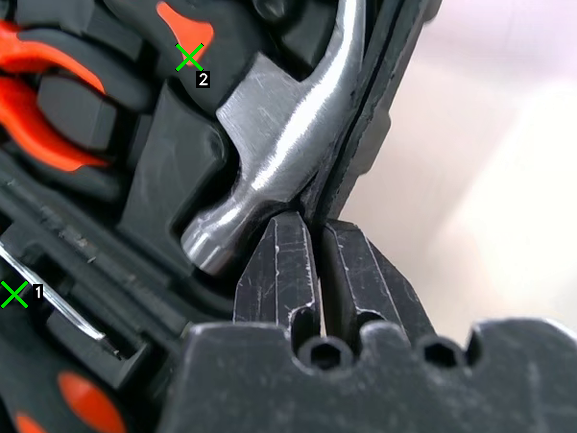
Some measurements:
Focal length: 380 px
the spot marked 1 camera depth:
4.3 inches
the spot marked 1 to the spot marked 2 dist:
3.3 inches
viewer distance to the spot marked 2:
4.1 inches
